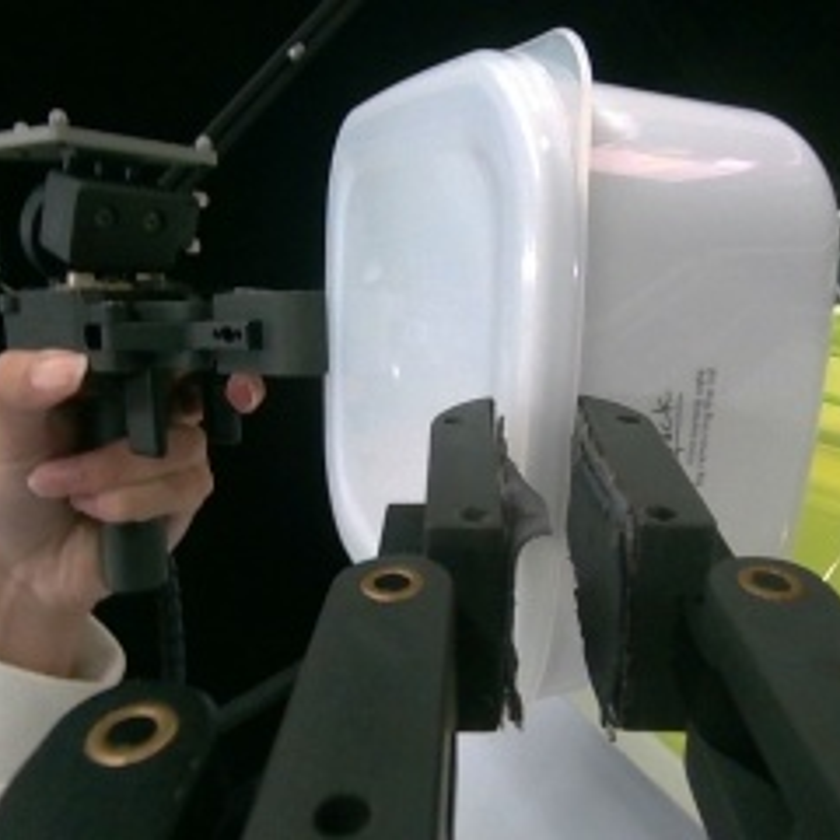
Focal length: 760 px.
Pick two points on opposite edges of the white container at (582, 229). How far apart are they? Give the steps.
Real size ≈ 12.4 cm
Opposite edges: (330, 364), (824, 364)
Size in pixels = 824 - 330 = 494 px
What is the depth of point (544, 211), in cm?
10.1
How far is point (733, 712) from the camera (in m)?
0.07
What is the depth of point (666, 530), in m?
0.08
